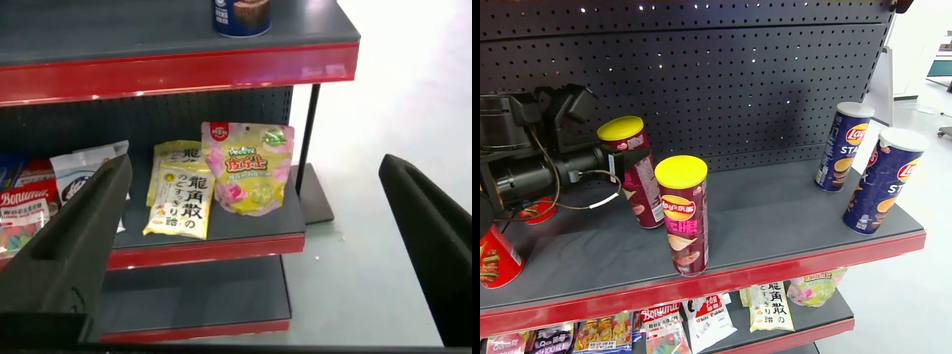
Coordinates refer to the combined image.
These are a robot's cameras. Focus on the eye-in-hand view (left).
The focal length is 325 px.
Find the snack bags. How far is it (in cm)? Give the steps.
Position in the image: (181, 192)
Opposite edges: (156, 196), (209, 203)
Size in the image = sqrt((209 - 156)**2 + (203 - 196)**2) = 53 px
Actual size ~ 11.8 cm
Depth = focal length * actual size / size in the image = 325 * 11.8 / 53 = 72.4 cm
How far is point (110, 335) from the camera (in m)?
0.950
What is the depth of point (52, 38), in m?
0.359
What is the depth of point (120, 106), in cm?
76.1
